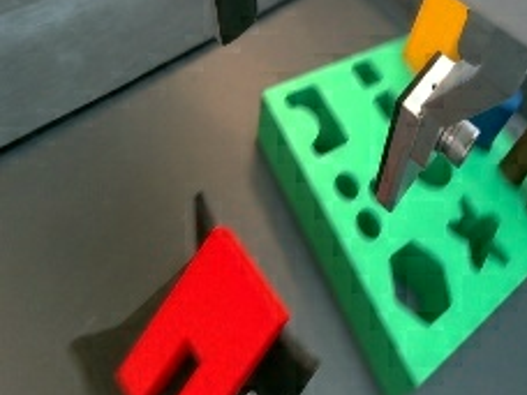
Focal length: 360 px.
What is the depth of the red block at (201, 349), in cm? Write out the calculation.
Real span ≈ 6.9 cm
Endpoints: (154, 317), (246, 380)
Apparent span = √((246 − 154)² + (380 − 317)²) = 112 px
Depth = focal length × real span ÷ apparent span = 360 × 6.9 ÷ 112 = 22.2 cm
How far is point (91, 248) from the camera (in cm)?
30.0
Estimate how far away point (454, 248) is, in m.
0.306
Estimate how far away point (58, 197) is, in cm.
31.4
